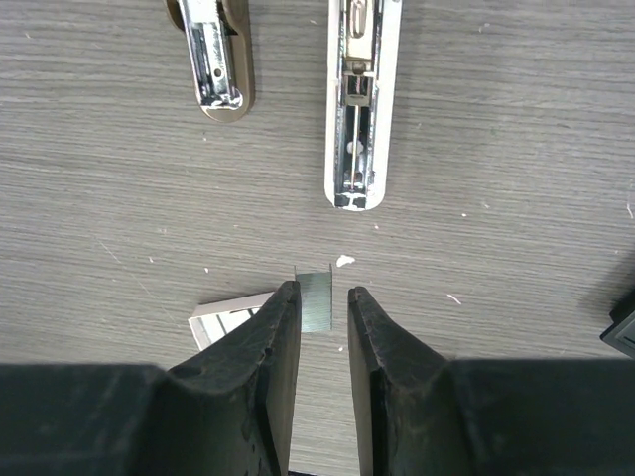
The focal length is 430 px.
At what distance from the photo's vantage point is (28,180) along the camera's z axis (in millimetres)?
249

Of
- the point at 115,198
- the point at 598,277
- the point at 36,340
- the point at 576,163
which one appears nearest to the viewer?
the point at 576,163

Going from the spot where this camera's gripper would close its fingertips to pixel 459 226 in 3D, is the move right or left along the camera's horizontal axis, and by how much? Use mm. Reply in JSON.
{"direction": "right", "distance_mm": 72}

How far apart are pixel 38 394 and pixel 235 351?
0.183 ft

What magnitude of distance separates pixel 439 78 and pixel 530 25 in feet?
0.135

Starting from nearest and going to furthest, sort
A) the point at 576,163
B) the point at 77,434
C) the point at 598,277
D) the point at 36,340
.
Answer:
the point at 77,434 → the point at 576,163 → the point at 598,277 → the point at 36,340

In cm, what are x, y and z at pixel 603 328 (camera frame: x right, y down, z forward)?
(16.0, 5.1, 23.1)

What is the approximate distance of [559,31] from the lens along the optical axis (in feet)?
0.573

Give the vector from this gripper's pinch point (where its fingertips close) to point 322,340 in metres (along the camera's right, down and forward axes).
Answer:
(0.002, 0.044, 0.117)

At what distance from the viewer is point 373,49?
0.160m

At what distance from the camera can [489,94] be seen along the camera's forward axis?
0.190 m

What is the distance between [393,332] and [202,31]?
0.490 ft

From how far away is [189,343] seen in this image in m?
0.285

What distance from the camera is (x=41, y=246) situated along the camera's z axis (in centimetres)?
26.9

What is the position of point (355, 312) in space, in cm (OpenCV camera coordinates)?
(1.0, 2.0, 11.3)

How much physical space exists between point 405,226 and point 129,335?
0.651 feet

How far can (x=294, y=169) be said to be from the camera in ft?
0.722

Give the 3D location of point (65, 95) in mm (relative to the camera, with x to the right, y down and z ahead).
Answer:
(-128, -73, 222)

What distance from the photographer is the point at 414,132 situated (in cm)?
20.2

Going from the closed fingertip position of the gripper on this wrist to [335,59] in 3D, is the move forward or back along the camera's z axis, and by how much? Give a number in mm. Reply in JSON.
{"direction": "forward", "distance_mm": 18}

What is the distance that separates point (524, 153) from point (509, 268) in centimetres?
6.2

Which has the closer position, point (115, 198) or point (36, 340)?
point (115, 198)

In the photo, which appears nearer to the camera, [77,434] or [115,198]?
[77,434]

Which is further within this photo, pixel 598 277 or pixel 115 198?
pixel 115 198

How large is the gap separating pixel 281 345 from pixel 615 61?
0.185m

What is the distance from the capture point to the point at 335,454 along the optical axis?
31.2cm

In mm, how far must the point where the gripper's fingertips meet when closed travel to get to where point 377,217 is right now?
87
